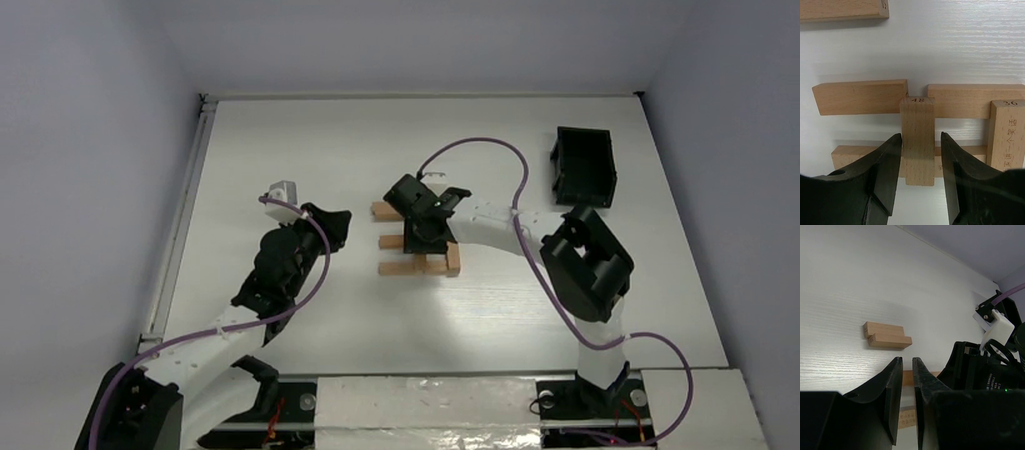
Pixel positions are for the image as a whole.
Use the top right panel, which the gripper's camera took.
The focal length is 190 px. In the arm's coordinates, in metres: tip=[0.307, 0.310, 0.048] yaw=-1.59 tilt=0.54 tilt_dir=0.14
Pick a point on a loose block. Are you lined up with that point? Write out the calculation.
Loose block: at (828, 11)
Spot straight below the gripper: (921, 137)
Gap right in the picture ≈ -0.055 m
Gap up in the picture ≈ 0.090 m
Picture right, in the arm's axes = (cos(yaw), sin(yaw)) = (cos(-1.59), sin(-1.59)) = (-0.019, -1.000)
Picture up, in the arm's axes = (-sin(yaw), cos(yaw)) = (1.000, -0.019)
Move = gap right · picture right + gap up · picture up = -0.055 · (-0.019, -1.000) + 0.090 · (1.000, -0.019) = (0.091, 0.053) m
Target = tip + move = (0.307, 0.310) + (0.091, 0.053) = (0.398, 0.363) m
Length of the move = √(0.091² + 0.053²) = 0.105 m
Lined up (within 0.02 m)? 0.105 ≥ 0.02, so no
